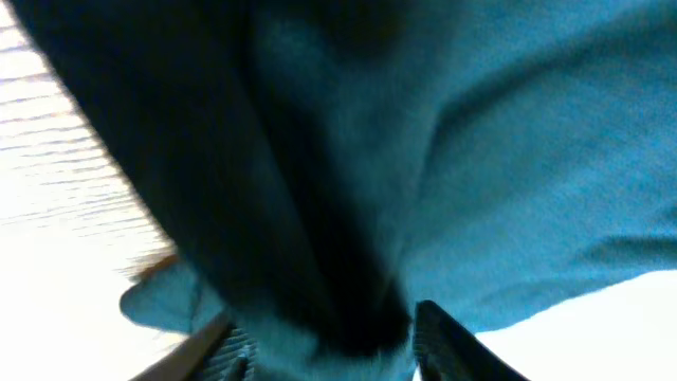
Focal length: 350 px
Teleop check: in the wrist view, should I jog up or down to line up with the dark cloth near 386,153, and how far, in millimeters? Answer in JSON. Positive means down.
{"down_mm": -37}

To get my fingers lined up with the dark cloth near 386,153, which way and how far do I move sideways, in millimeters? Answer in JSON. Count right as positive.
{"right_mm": 15}

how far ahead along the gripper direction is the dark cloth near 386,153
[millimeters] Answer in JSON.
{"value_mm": 26}

